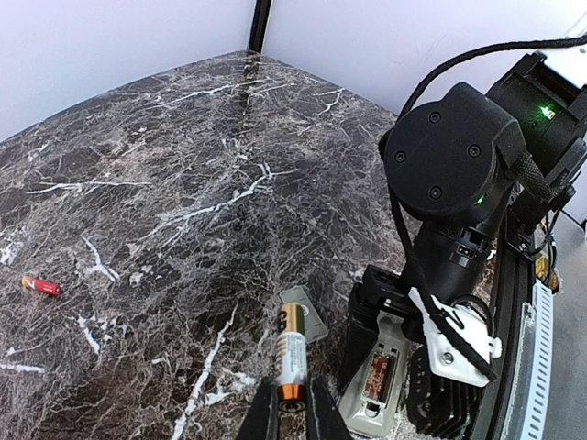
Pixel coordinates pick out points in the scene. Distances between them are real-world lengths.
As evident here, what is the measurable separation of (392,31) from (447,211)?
670 millimetres

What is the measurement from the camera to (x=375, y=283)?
0.669ft

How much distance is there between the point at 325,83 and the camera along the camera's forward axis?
0.674m

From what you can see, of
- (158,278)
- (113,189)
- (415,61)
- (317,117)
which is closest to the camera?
(158,278)

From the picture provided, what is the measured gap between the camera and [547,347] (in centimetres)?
29.2

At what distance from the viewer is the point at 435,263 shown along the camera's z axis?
193mm

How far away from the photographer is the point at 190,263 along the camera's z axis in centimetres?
29.3

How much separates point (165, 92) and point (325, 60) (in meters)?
0.439

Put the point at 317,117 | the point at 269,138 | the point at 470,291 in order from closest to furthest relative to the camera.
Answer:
the point at 470,291 → the point at 269,138 → the point at 317,117

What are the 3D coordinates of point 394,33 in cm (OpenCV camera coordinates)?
(25.2, -43.4, 60.8)

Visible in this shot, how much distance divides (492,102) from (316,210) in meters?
0.269

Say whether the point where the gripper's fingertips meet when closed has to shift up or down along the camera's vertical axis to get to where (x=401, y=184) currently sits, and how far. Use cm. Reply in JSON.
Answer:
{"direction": "up", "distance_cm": 7.2}

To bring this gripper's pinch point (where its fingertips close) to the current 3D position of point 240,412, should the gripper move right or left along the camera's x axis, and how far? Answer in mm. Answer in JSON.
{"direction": "left", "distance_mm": 37}

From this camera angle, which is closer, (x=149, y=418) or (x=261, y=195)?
(x=149, y=418)

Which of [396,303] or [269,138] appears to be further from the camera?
[269,138]

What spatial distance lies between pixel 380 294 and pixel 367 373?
87 millimetres

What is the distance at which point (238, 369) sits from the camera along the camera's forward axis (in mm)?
235

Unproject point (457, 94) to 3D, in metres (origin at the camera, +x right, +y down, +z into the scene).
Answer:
(0.085, -0.063, 0.132)

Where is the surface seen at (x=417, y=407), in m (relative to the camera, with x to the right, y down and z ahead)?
(0.063, 0.089, 0.123)

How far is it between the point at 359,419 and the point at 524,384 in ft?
0.737

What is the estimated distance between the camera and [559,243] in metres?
0.461

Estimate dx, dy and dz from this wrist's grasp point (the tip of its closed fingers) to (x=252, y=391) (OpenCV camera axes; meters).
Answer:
(-0.029, 0.081, 0.132)

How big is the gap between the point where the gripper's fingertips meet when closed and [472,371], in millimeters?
102

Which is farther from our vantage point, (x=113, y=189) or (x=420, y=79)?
(x=420, y=79)

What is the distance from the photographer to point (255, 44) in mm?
804

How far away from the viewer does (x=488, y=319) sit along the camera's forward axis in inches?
7.34

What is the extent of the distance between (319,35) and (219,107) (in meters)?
0.410
